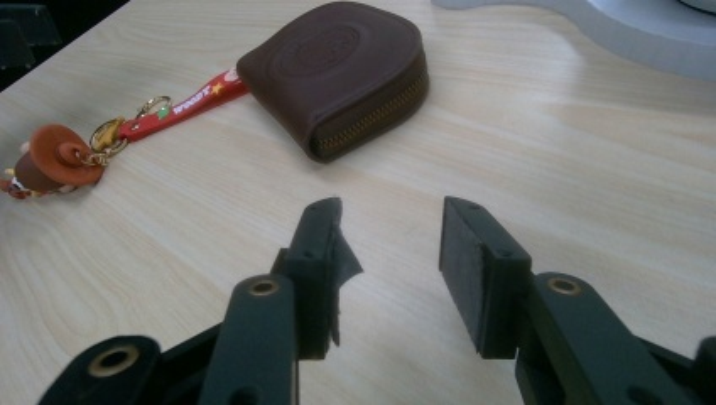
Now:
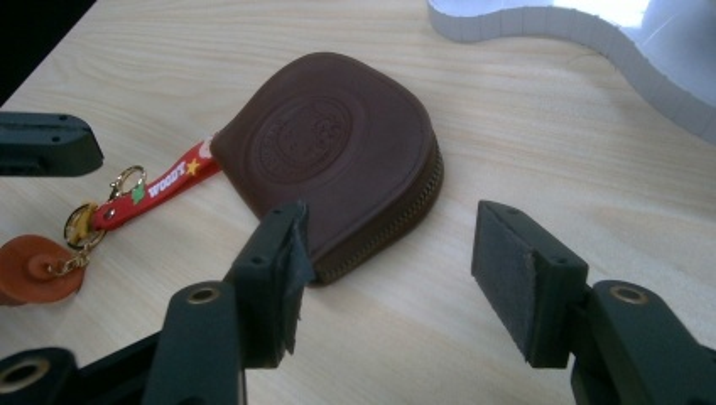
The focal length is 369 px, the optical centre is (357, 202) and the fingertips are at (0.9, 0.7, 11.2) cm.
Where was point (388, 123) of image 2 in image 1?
[388, 36]
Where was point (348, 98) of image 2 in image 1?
[357, 26]
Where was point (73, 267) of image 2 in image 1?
[95, 163]
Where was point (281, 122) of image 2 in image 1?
[300, 43]
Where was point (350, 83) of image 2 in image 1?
[360, 17]
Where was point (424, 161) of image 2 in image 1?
[414, 58]
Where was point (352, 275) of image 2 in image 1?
[345, 157]
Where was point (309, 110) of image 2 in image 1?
[325, 35]
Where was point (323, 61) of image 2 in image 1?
[339, 6]
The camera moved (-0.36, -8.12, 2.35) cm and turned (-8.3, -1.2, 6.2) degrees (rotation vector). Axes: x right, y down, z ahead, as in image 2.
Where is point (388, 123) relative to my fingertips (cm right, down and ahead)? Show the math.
Match in image 1: (388, 36)
Lens distortion: small
With the camera's turn undone = (388, 36) rotated by (8.3, 1.2, -6.2) degrees = (376, -37)
Parallax in y = -37 − 123 = -160 px
Pixels from centre = -37 − 202 = -239 px
Depth = (focal length × move down − pixels from centre × move ahead) / parallax = (369 × (-8.12) − (-239) × 2.35) / (-160) = (-2996.28 − (-561.65)) / (-160) = -2434.63 / (-160) = 15.2 cm
Right of the camera = (x − centre x) × depth / focal length = (388 − 357) × 15.2 / 369 = 1.3 cm
Down from the camera = (y − centre y) × depth / focal length = (123 − 202) × 15.2 / 369 = -3.3 cm
Offset = (right, down, depth) − fingertips = (1.3, -3.3, 15.2) − (0.9, 0.7, 11.2) = (0.4, -4.0, 4.0) cm
Would the fingertips close on that exact spot? no
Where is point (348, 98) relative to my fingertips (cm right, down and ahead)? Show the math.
Match in image 1: (357, 26)
Lens distortion: small
With the camera's turn undone = (357, 26) rotated by (8.3, 1.2, -6.2) degrees = (341, -44)
Parallax in y = -44 − 98 = -142 px
Pixels from centre = -44 − 202 = -246 px
Depth = (focal length × move down − pixels from centre × move ahead) / parallax = (369 × (-8.12) − (-246) × 2.35) / (-142) = (-2996.28 − (-578.1)) / (-142) = -2418.18 / (-142) = 17.0 cm
Right of the camera = (x − centre x) × depth / focal length = (348 − 357) × 17.0 / 369 = -0.4 cm
Down from the camera = (y − centre y) × depth / focal length = (98 − 202) × 17.0 / 369 = -4.8 cm
Offset = (right, down, depth) − fingertips = (-0.4, -4.8, 17.0) − (0.9, 0.7, 11.2) = (-1.3, -5.5, 5.8) cm
Would the fingertips close on that exact spot? no
